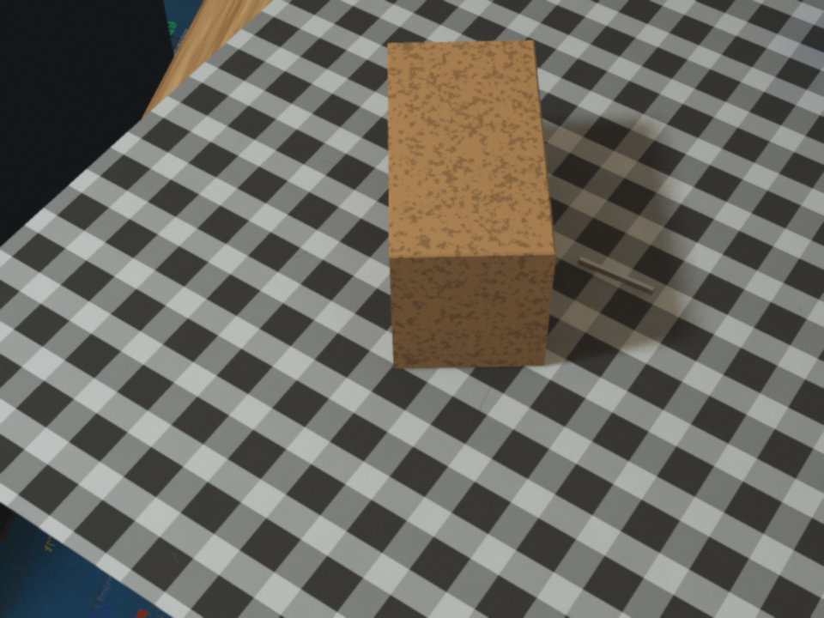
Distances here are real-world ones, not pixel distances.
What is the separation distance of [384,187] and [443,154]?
0.094 metres

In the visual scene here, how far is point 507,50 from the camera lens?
23.65 inches

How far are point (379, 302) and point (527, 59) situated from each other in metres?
0.122

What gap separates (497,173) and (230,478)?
0.530 feet

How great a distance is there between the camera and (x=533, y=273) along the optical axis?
1.775 feet

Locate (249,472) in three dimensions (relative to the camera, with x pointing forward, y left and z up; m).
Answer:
(0.561, 0.065, -0.066)

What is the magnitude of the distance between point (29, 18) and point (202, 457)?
0.796 metres

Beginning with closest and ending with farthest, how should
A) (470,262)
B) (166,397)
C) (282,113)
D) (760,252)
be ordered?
1. (470,262)
2. (166,397)
3. (760,252)
4. (282,113)

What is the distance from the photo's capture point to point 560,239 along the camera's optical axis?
2.080 feet

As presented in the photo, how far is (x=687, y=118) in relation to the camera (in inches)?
26.77

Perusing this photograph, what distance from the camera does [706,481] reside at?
1.825 ft

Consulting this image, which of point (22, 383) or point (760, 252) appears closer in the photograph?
point (22, 383)

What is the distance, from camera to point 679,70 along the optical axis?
2.297ft

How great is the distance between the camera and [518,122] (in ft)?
1.884

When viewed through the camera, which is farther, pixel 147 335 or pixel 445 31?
pixel 445 31

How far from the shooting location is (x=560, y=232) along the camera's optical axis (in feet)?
2.088

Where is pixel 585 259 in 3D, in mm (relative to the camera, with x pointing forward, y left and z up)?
(622, -77, 22)

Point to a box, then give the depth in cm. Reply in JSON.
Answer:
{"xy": [468, 206], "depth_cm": 54.6}
